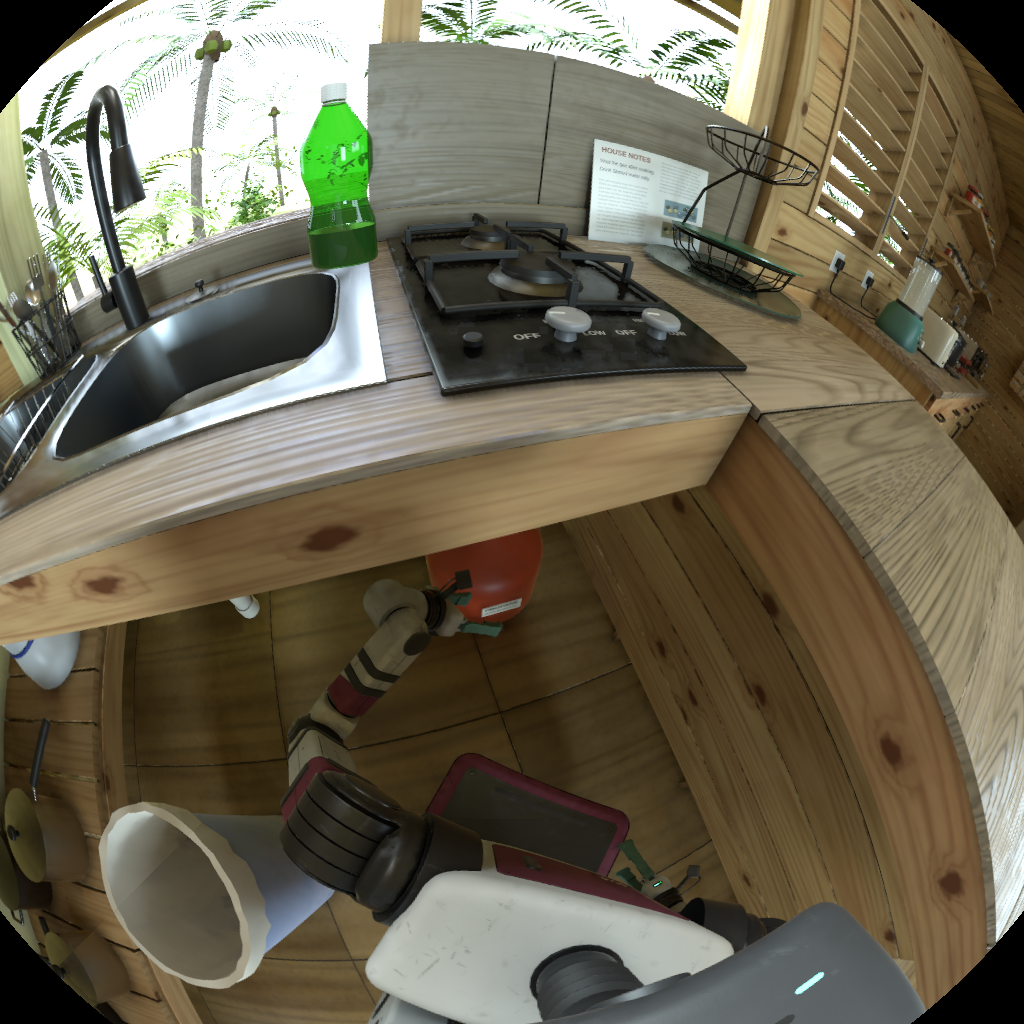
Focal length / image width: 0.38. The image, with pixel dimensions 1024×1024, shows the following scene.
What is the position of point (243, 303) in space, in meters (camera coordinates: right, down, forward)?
(-0.386, -0.300, 0.413)

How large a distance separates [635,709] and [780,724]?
0.526 meters

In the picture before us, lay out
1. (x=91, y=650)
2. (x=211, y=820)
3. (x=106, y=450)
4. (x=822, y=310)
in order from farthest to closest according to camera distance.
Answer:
(x=822, y=310) > (x=91, y=650) > (x=211, y=820) > (x=106, y=450)

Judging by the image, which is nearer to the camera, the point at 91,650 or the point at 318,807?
the point at 318,807

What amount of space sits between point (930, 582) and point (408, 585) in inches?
45.82

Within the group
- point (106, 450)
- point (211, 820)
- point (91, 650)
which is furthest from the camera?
point (91, 650)

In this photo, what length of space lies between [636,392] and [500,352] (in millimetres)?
108

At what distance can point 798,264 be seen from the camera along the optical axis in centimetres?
81.8

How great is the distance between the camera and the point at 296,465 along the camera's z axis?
207 mm

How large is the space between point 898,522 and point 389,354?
1.525ft

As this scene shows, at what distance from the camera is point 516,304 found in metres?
0.327

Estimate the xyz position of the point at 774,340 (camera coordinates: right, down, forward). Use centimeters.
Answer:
(35.9, -23.5, 41.5)

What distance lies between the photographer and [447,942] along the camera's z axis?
14.6 centimetres

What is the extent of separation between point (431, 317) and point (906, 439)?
23.81 inches

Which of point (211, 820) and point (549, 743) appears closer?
point (211, 820)

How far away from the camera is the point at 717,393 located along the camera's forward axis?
0.969ft

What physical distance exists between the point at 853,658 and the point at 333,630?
3.776 feet

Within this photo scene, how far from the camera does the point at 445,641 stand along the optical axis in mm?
1037

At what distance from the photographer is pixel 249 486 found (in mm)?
195

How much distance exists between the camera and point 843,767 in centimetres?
33.5

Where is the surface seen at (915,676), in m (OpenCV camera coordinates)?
(0.308, 0.126, 0.164)

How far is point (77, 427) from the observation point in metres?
0.242

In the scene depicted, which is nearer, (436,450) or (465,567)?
(436,450)
